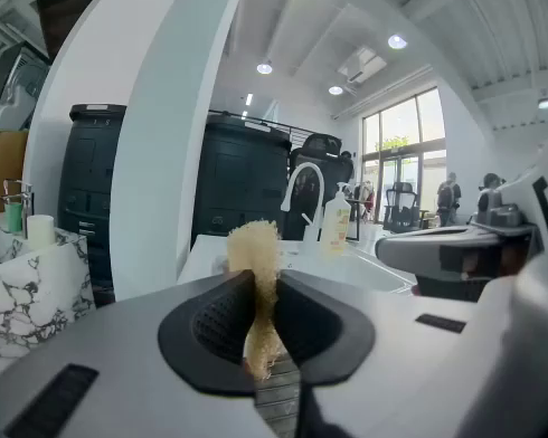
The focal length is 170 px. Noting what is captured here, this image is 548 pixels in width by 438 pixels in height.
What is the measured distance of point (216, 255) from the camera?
1.792 feet

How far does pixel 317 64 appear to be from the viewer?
4.186 metres

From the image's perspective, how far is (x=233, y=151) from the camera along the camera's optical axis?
0.723 m

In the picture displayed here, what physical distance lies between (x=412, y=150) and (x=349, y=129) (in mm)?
2569

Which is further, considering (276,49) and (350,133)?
(350,133)

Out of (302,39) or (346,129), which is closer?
(302,39)

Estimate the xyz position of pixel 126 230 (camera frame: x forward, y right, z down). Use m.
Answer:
(0.378, -0.407, 0.048)

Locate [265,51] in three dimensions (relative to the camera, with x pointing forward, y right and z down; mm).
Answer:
(3874, -168, -5401)

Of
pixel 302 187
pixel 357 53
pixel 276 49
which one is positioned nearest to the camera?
pixel 302 187

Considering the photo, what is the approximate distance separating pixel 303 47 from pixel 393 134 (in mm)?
4002

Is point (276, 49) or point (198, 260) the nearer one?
point (198, 260)

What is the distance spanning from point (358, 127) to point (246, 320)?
7.396 metres

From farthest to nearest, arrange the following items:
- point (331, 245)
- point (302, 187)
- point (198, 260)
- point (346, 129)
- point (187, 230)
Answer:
point (346, 129)
point (302, 187)
point (331, 245)
point (187, 230)
point (198, 260)

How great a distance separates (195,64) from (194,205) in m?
0.552

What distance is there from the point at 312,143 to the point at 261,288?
1.143 metres

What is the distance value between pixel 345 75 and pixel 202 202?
22.344ft

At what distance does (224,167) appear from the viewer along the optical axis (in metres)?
0.718

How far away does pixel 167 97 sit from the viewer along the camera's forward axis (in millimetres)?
338

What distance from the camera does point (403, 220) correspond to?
111.08 inches

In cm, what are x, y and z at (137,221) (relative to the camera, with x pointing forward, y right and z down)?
(38.3, -37.4, 2.0)

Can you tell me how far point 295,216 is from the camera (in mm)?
1173

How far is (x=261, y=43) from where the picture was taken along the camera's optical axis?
3.578m

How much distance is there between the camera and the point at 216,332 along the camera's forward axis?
7.3 cm
